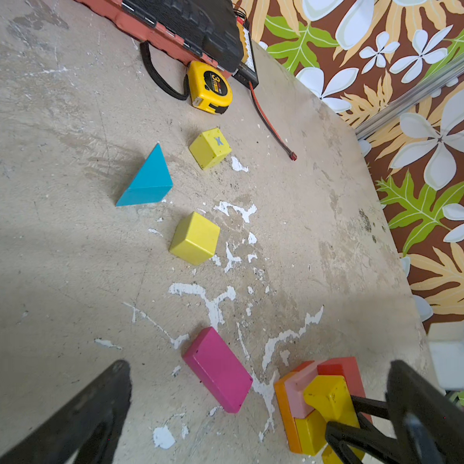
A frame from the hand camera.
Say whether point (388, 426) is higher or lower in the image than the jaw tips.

In the image, point (388, 426) appears lower than the jaw tips.

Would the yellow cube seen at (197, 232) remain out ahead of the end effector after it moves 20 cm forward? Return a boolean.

false

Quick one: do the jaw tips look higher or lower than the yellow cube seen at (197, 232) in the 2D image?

In the 2D image, the jaw tips appear lower than the yellow cube seen at (197, 232).

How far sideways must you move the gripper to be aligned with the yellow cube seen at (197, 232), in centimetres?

Should be 5.1 cm to the left.

